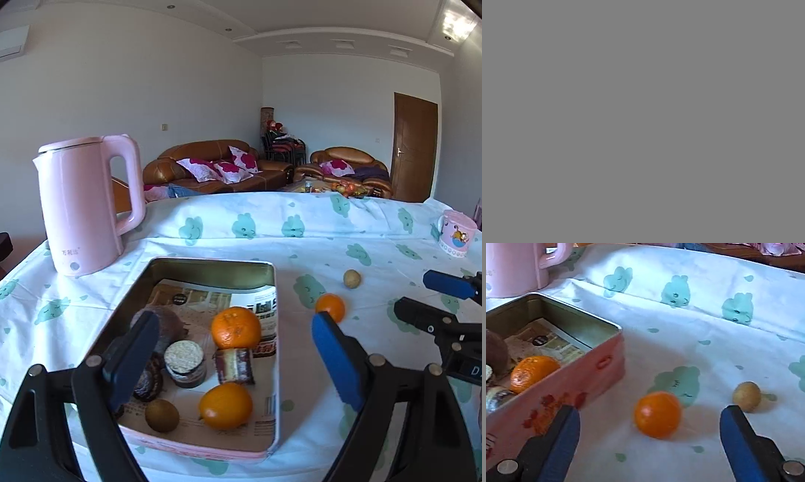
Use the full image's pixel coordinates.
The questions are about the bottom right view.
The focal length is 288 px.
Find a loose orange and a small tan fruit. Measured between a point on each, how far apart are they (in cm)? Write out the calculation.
Loose orange: at (658, 415), depth ≈ 19.6 cm
Small tan fruit: at (746, 396), depth ≈ 22.2 cm
Gap in the image plane ≈ 7.4 cm
Depth gap = 22.2 - 19.6 = 2.6 cm
Distance = sqrt(gap in the image plane^2 + depth gap^2) = sqrt(7.4^2 + 2.6^2) = 7.8 cm
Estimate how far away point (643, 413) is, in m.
0.20
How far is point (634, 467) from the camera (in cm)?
18.2
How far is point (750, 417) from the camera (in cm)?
22.3
